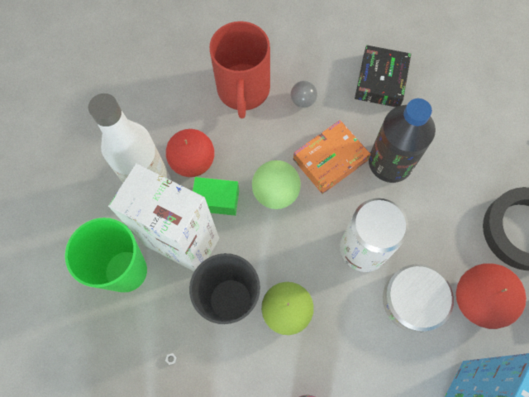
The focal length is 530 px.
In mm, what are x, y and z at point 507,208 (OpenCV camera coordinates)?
(342, 14, 749)

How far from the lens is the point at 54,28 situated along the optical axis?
0.857 m

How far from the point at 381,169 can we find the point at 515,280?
0.219 meters

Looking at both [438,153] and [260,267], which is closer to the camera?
[260,267]

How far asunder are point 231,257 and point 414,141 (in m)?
0.263

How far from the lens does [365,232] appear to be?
61.4 cm

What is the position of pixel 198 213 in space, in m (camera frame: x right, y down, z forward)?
(-0.072, 0.017, 0.584)

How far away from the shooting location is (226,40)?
76.0cm

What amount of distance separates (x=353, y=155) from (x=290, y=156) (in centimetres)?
9.2

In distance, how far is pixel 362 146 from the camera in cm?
75.3

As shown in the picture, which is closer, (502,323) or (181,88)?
(502,323)

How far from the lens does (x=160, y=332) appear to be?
2.296 ft

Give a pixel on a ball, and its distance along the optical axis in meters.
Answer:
(303, 93), 0.770 meters

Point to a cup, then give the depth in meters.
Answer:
[224,289], 0.713 meters

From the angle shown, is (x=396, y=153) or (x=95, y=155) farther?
(x=95, y=155)

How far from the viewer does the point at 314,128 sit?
0.793m

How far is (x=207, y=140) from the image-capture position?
73.5cm

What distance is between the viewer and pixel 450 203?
75.2 cm

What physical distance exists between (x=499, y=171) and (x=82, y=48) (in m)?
0.662
